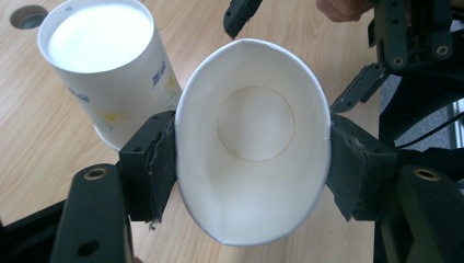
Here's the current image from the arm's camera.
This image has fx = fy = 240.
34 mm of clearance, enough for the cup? No.
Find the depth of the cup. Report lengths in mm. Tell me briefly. Approximately 115 mm.
